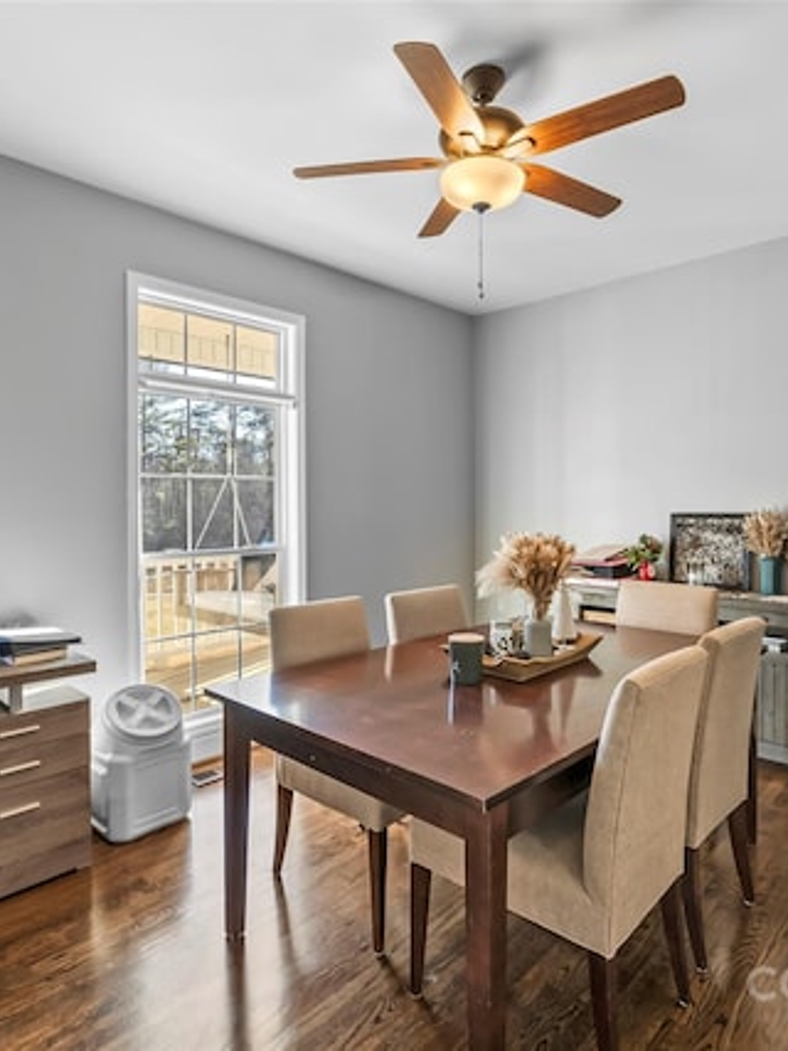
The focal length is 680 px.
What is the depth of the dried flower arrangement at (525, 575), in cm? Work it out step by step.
Edges: (564, 538), (531, 617)
True size ≈ 28.4 cm
Size in pixels = √((564 − 531)² + (617 − 538)²) = 86 px
Distance from the camera = focal length × true size / size in pixels = 680 × 28.4 / 86 = 224.6 cm
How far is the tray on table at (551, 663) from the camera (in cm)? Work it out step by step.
Edges: (483, 669), (601, 642)
True size ≈ 38.1 cm
Size in pixels = √((601 − 483)² + (669 − 642)²) = 121 px
Distance from the camera = focal length × true size / size in pixels = 680 × 38.1 / 121 = 214.1 cm
